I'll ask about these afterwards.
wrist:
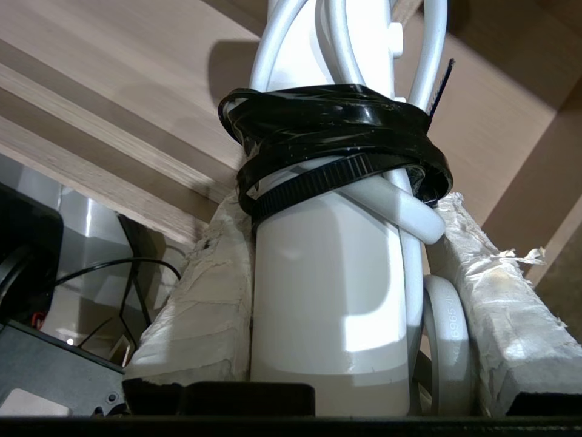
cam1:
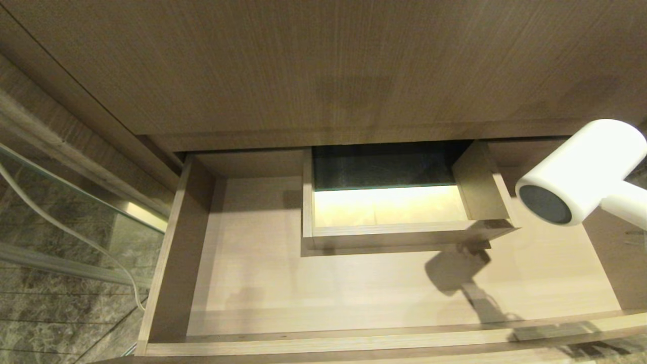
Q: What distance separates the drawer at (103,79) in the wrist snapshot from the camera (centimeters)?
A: Depth: 42.0 cm.
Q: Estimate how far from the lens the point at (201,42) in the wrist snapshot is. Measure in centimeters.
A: Roughly 42.1 cm from the viewpoint.
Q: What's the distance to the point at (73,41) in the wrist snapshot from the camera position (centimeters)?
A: The depth is 41.2 cm.
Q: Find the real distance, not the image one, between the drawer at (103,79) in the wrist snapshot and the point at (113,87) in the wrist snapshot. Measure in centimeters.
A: Roughly 1.2 cm.
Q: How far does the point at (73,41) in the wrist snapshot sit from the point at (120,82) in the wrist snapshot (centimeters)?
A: Approximately 5.9 cm.
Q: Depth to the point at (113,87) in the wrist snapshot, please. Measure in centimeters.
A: Around 42.2 cm.
